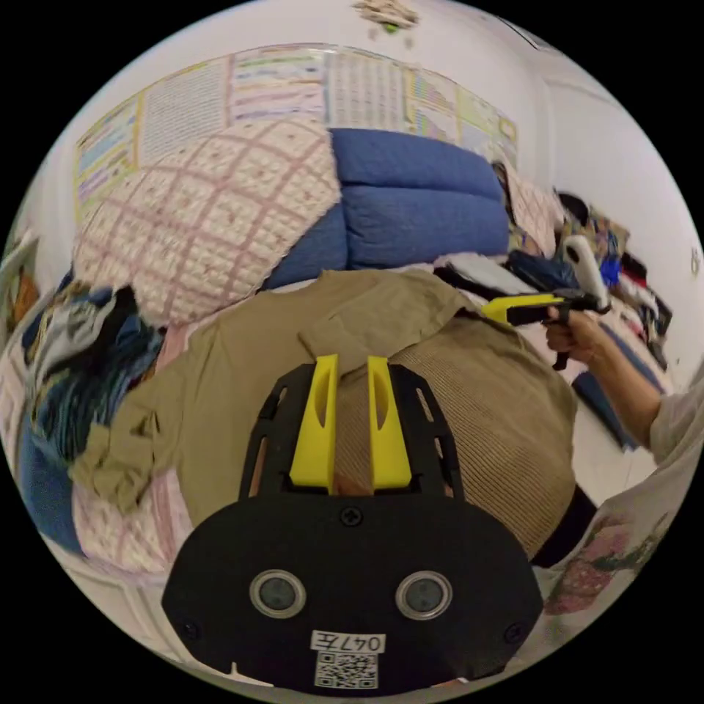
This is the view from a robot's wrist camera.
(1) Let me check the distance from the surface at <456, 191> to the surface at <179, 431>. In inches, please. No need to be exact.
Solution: It comes to 81 in.
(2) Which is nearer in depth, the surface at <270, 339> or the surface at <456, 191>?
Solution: The surface at <270, 339>, it seems.
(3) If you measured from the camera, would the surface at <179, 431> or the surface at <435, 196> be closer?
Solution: The surface at <179, 431>, it seems.
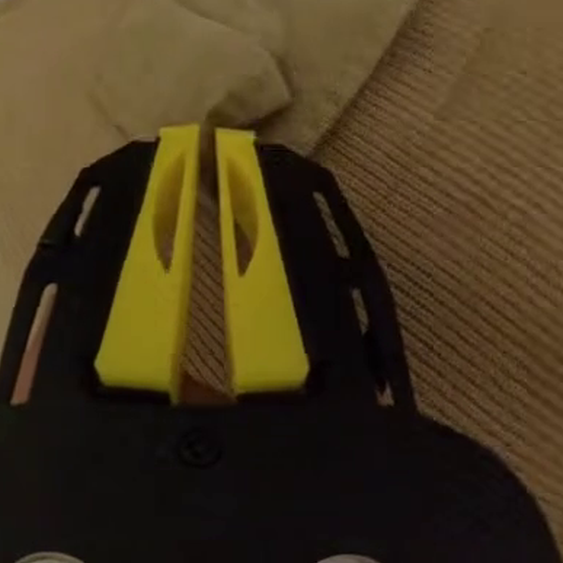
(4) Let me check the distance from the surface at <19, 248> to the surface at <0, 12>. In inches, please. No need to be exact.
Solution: It comes to 18 in.
